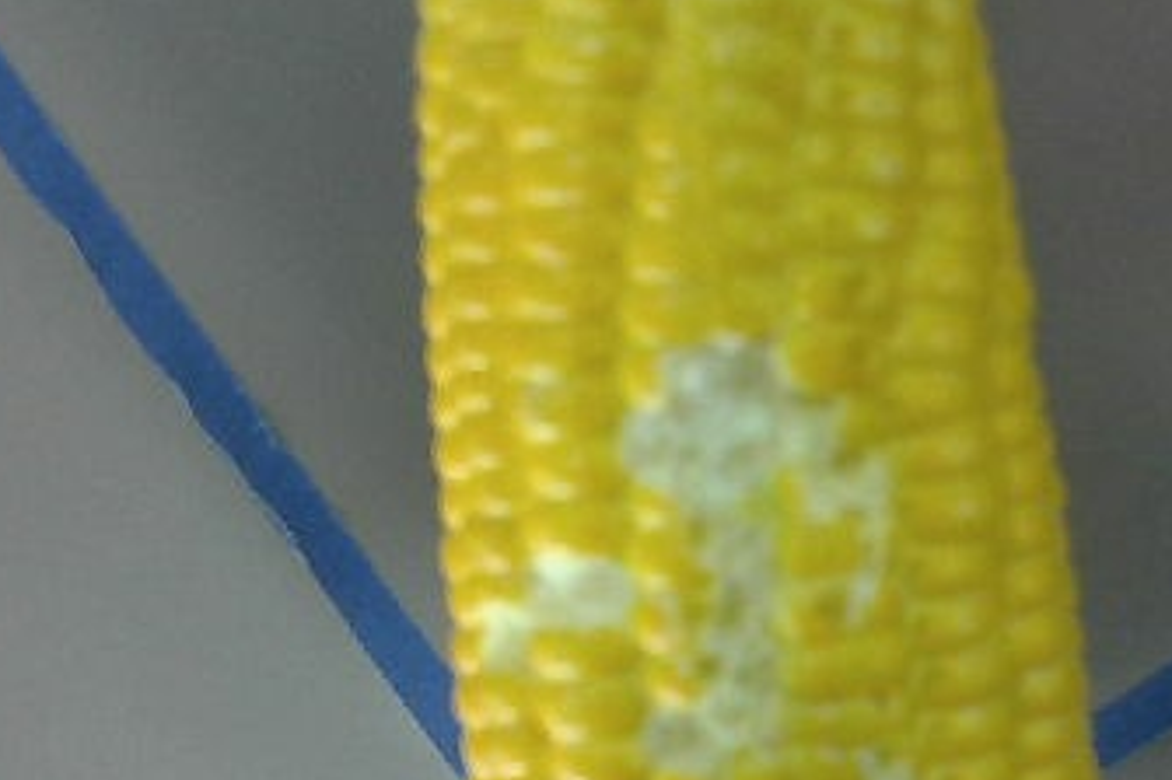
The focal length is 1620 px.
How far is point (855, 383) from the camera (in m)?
0.12
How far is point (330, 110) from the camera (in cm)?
24.1
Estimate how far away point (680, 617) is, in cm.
12.0
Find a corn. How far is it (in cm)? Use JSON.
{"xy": [767, 648], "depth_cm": 12.0}
